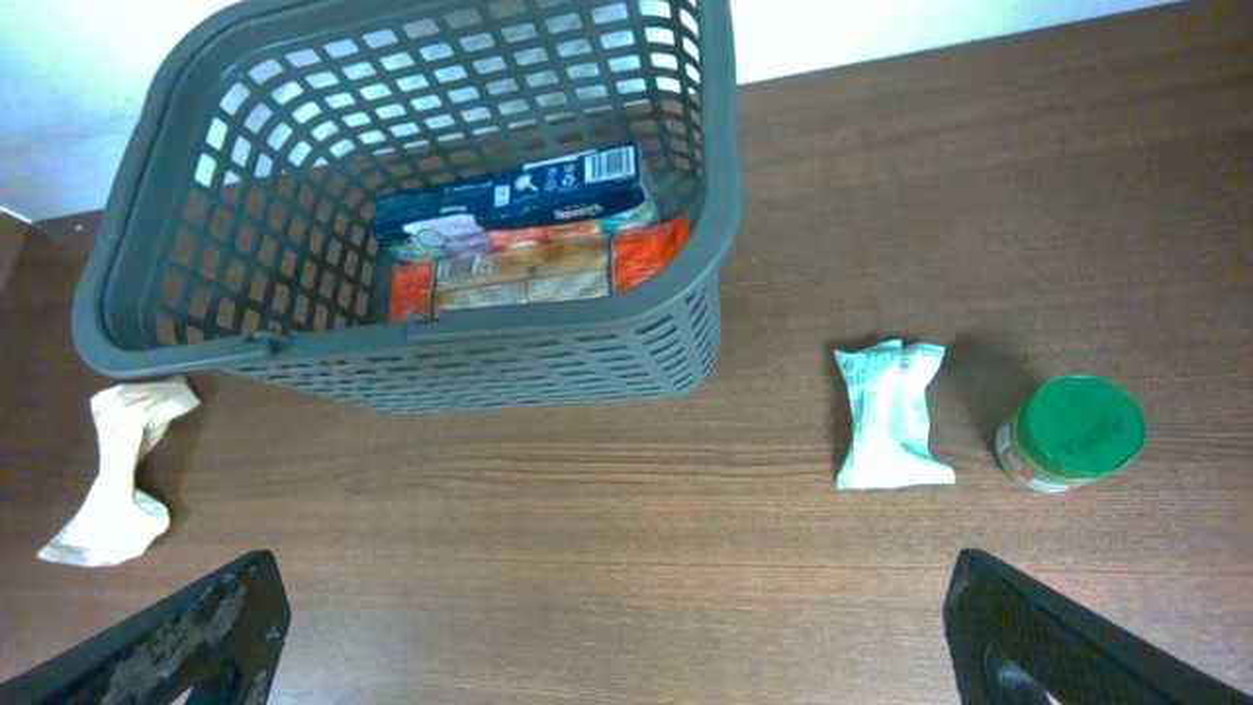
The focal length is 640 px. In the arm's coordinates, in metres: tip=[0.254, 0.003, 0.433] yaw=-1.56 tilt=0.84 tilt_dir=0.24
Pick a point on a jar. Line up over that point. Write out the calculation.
Jar: at (1071, 437)
Spot straight below the gripper: (766, 602)
Error right in the picture ≈ 0.205 m
Error up in the picture ≈ 0.098 m
Picture right, in the arm's axes = (cos(yaw), sin(yaw)) = (cos(-1.56), sin(-1.56)) = (0.011, -1.000)
Picture up, in the arm's axes = (-sin(yaw), cos(yaw)) = (1.000, 0.011)
Move = error right × picture right + error up × picture up = 0.205 × (0.011, -1.000) + 0.098 × (1.000, 0.011) = (0.100, -0.204) m
Goal = tip + move = (0.254, 0.003) + (0.100, -0.204) = (0.354, -0.201) m
Length of the move = √(0.100² + (-0.204)²) = 0.227 m
Lined up already (within 0.02 m)? 0.227 ≥ 0.02, so no
